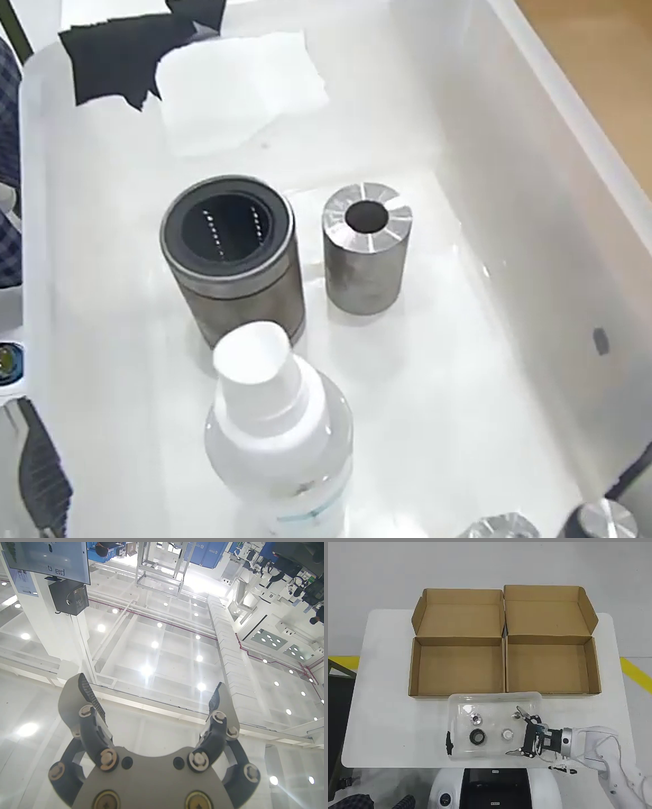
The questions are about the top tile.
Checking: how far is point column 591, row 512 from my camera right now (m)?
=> In camera coordinates, point column 591, row 512 has a depth of 0.077 meters.
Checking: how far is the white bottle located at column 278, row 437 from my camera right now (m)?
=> In camera coordinates, the white bottle located at column 278, row 437 has a depth of 0.122 meters.
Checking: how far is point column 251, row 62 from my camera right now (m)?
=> In camera coordinates, point column 251, row 62 has a depth of 0.246 meters.
